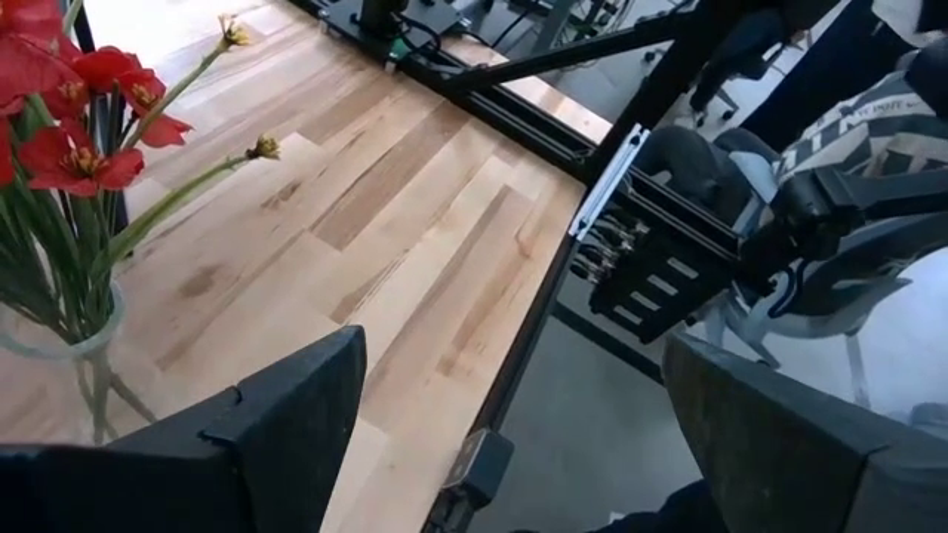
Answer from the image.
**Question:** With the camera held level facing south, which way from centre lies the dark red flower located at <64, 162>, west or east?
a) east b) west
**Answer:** a)

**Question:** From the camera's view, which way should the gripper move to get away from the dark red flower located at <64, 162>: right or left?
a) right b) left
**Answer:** a)

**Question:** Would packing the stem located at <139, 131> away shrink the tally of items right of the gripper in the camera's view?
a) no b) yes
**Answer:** a)

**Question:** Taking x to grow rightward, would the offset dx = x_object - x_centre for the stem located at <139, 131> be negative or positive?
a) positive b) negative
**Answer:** b)

